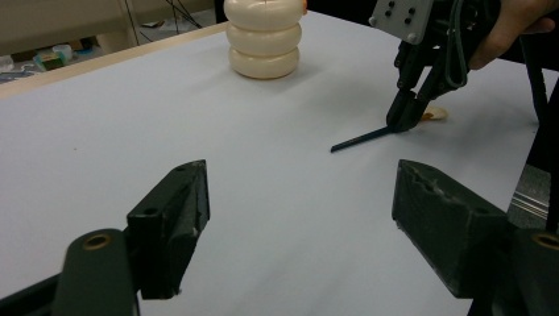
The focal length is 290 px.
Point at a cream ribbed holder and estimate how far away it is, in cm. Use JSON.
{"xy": [264, 32], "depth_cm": 35.4}
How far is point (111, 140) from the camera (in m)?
0.294
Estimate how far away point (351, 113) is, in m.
0.346
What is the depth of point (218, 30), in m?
0.603
